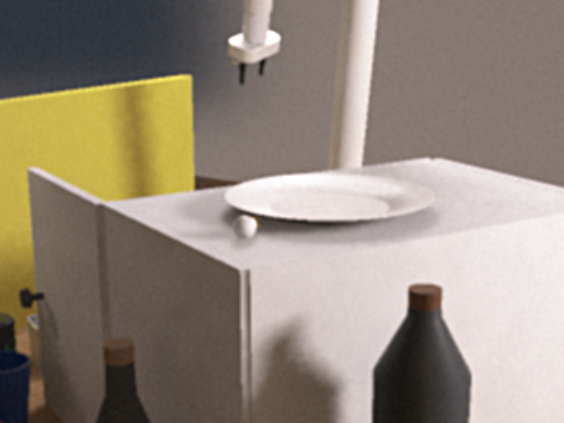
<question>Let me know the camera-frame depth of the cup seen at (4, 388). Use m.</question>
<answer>1.280</answer>
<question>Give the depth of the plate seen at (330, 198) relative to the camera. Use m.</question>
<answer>1.169</answer>
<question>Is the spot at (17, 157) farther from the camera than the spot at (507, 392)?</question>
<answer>yes</answer>
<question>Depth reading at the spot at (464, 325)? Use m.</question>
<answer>1.068</answer>
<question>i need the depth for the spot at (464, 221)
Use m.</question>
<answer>1.080</answer>
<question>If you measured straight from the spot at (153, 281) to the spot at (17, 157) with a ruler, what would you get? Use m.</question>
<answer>0.685</answer>
